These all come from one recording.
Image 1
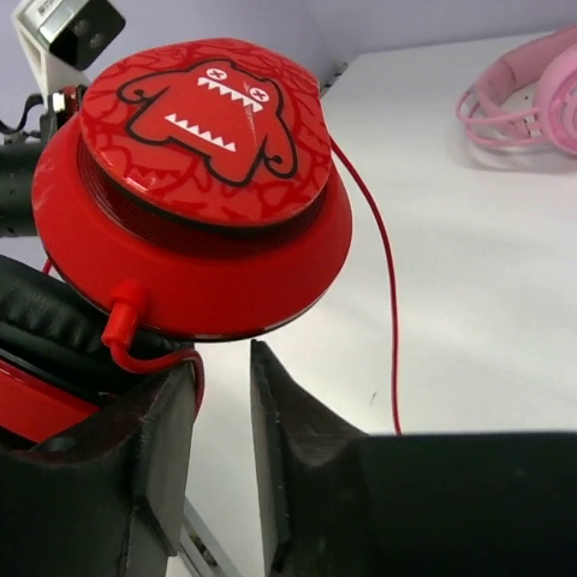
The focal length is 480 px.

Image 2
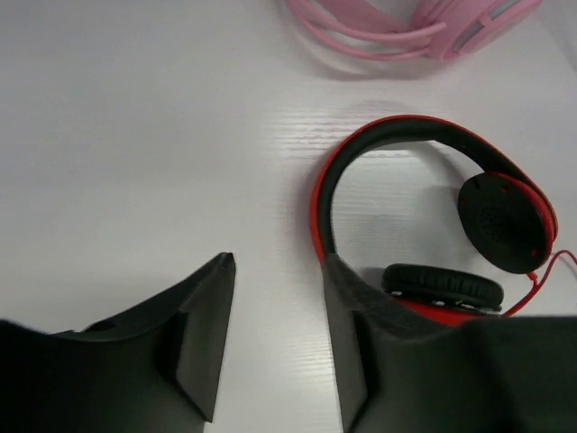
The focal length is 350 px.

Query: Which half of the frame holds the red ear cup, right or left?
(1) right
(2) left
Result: 1
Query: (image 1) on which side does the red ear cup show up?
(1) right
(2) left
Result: 2
